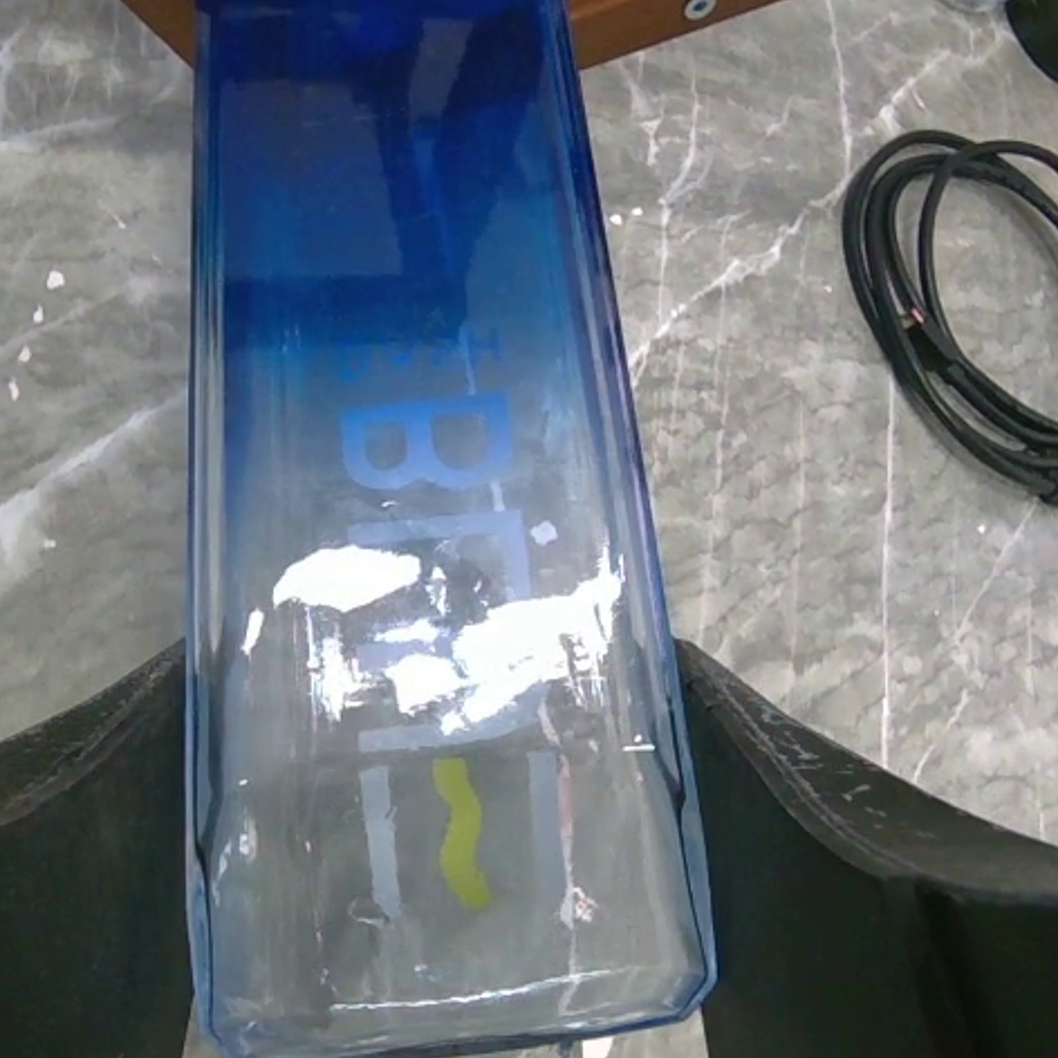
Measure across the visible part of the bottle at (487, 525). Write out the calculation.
Physical size ≈ 6.0 cm
Endpoints: (188, 535), (650, 520)
Apparent size = √((650 − 188)² + (535 − 520)²) = 462 px
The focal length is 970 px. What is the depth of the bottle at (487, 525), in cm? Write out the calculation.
Distance from the camera = focal length × physical size / apparent size = 970 × 6.0 / 462 = 12.6 cm
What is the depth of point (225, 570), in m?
0.121
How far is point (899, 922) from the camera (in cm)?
6.2
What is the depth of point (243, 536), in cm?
12.3
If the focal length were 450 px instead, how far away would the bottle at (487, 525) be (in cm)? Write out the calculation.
Distance from the camera = focal length × physical size / apparent size = 450 × 6.0 / 462 = 5.8 cm
